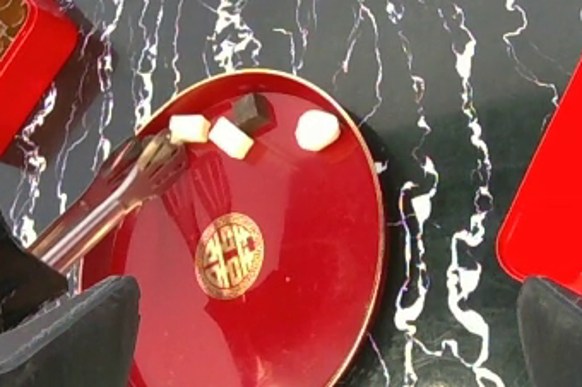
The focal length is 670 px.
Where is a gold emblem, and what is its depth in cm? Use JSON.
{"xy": [230, 245], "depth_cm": 54.2}
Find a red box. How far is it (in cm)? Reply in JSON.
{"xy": [2, 36], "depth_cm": 73.4}
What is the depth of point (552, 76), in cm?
44.1
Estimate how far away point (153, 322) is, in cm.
56.7
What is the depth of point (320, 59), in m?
0.55
